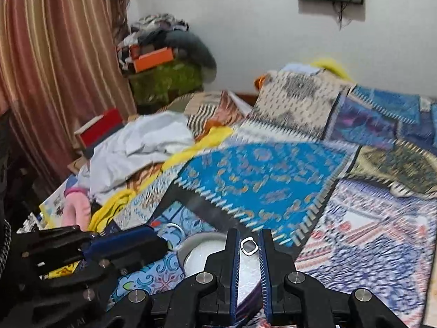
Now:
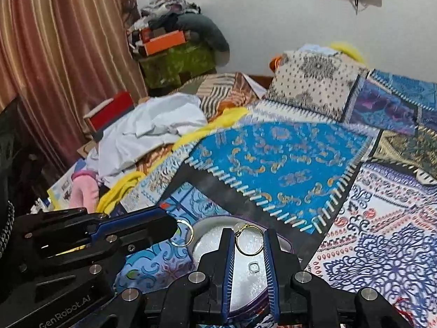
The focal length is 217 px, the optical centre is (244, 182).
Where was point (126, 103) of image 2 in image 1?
[115, 120]
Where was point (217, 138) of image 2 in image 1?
[203, 160]
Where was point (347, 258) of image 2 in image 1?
[323, 267]
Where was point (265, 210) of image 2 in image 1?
[247, 226]
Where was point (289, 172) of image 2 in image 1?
[269, 191]
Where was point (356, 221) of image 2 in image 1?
[332, 233]
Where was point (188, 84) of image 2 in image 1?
[176, 102]
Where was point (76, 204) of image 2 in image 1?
[69, 220]
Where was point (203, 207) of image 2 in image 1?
[191, 224]
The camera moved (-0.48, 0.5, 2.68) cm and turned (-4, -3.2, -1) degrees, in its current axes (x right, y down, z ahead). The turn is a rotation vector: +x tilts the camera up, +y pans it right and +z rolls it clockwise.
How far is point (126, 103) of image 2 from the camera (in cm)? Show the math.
Same point in image 1: (115, 120)
Lens distortion: too large to triangulate
Depth by eye ≈ 100.1 cm
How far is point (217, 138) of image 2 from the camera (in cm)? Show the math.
Same point in image 1: (203, 160)
Lens distortion: small
Corrected for the turn = (203, 160) rotated by (4, 3.2, 1) degrees = (216, 144)
Disparity in y = 144 - 138 = 6 px, too small to triangulate
Depth by eye ≈ 32.8 cm
